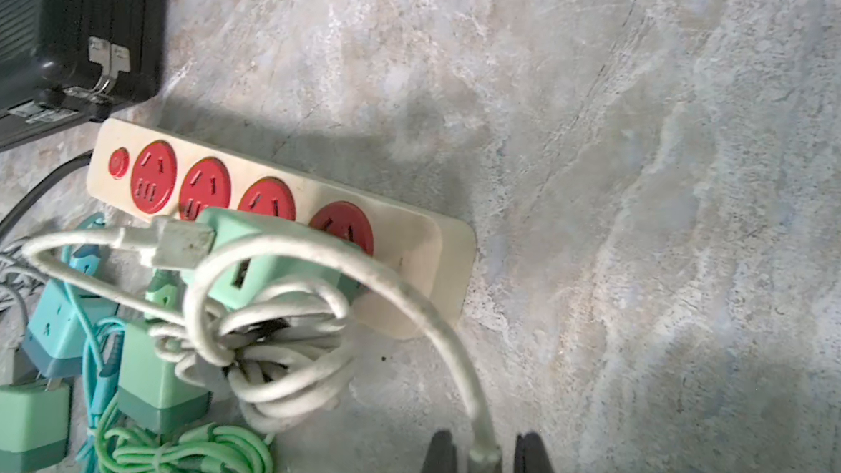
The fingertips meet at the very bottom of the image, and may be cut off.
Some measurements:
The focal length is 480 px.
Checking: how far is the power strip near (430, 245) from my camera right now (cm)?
18.6 centimeters

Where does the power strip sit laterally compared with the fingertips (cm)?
Left: 2.1 centimeters

